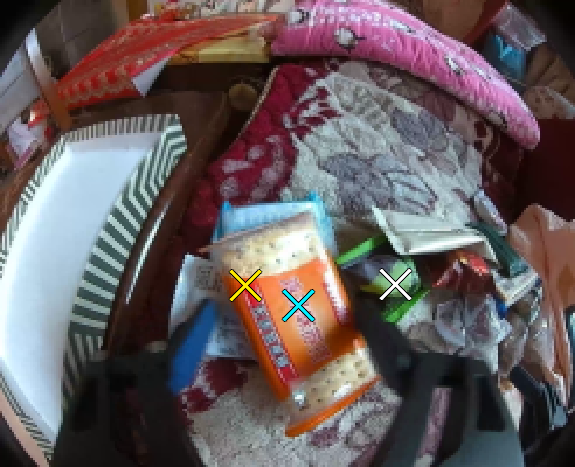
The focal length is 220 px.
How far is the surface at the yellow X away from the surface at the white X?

8.5 centimeters

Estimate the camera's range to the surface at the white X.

11.7 centimeters

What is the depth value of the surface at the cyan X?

10.6 centimeters

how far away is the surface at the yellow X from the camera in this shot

10.2 centimeters

